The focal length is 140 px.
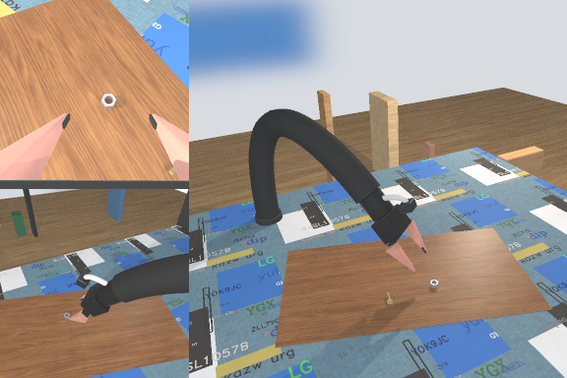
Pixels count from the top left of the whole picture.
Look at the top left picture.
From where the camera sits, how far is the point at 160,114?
7.85 inches

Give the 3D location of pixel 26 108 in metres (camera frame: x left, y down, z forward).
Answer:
(0.096, 0.021, 0.212)

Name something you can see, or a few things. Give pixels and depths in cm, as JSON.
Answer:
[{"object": "nut", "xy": [109, 97], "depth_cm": 20.8}]

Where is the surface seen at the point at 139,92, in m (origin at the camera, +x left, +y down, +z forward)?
(-0.073, -0.003, 0.214)

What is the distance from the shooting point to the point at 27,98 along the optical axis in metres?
0.218

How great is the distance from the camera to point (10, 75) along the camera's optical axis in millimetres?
234

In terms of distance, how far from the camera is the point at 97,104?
0.210 metres

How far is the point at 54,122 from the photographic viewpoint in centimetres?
11.8

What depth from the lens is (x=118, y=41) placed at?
0.254 m

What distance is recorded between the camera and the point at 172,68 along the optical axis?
23.0cm

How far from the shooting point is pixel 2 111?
0.212 metres
